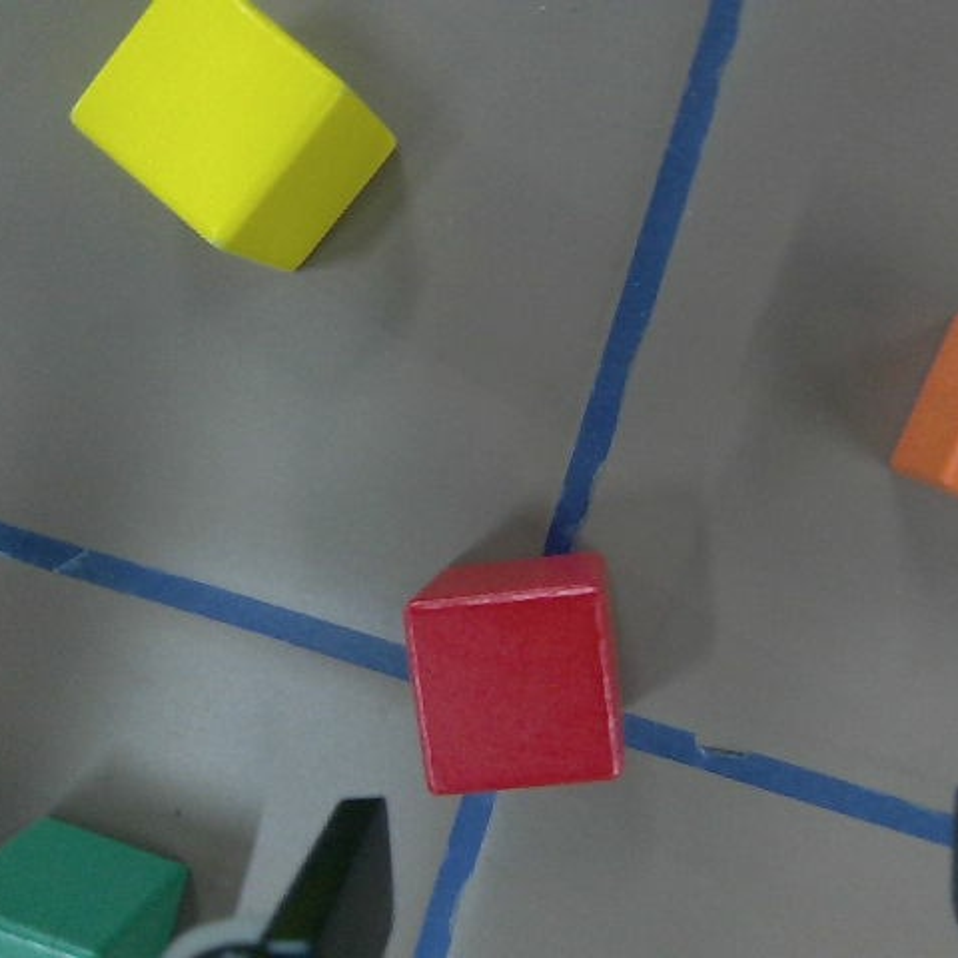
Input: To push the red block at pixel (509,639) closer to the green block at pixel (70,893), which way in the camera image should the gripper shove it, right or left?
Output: Left.
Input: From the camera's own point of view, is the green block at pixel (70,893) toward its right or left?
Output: Left.
